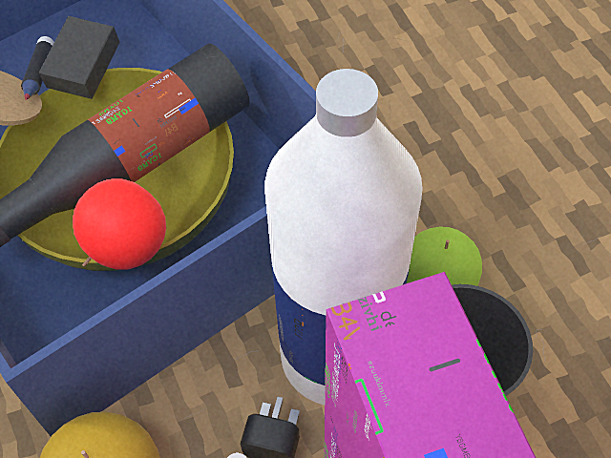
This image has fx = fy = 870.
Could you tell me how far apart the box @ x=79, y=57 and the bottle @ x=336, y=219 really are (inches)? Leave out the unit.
14.7
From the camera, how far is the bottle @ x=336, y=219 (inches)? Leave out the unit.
17.8
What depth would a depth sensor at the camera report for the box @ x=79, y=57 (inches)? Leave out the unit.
28.7
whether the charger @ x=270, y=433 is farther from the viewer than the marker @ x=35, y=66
No.
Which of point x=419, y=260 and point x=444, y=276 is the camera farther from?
point x=419, y=260
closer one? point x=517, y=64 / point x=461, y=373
point x=461, y=373
